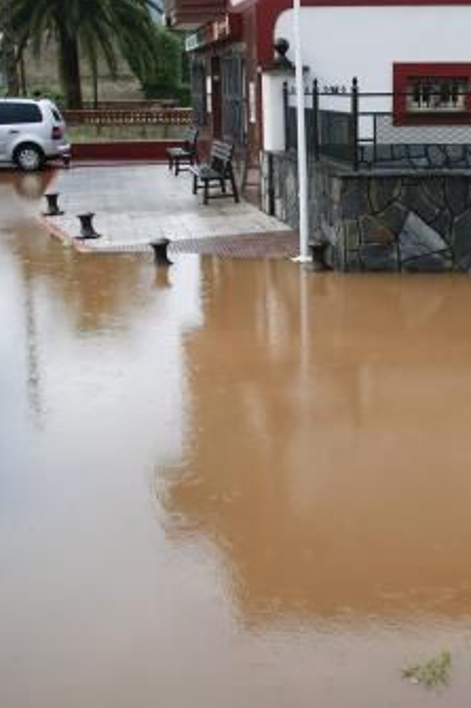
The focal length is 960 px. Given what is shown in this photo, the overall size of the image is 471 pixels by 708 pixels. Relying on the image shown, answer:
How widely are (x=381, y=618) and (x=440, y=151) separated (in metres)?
8.06

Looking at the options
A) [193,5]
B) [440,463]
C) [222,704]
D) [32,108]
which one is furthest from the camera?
[32,108]

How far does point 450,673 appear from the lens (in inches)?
135

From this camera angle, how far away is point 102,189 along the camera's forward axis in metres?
18.7

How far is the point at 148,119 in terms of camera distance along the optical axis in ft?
88.5

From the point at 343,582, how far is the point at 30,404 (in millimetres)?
3013

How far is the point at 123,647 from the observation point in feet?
12.2

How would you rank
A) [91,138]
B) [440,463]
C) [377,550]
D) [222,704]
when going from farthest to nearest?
1. [91,138]
2. [440,463]
3. [377,550]
4. [222,704]

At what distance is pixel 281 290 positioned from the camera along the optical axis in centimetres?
929

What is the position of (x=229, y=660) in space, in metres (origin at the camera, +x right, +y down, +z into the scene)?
(-0.02, 1.09, 3.60)

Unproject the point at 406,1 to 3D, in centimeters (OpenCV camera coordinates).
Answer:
(239, -496, 1298)

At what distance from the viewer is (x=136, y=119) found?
26979 millimetres

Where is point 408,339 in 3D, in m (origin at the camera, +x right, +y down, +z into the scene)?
(1.35, -0.12, 7.45)

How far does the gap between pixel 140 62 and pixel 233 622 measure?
2816 cm

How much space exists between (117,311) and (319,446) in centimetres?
378

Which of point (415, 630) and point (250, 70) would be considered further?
point (250, 70)

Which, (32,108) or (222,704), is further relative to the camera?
(32,108)

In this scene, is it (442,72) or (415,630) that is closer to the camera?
(415,630)

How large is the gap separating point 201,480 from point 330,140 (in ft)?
22.7

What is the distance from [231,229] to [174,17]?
22.1 ft

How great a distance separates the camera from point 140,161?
25670mm

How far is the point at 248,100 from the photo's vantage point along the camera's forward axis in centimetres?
1536

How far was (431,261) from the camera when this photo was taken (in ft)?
32.3
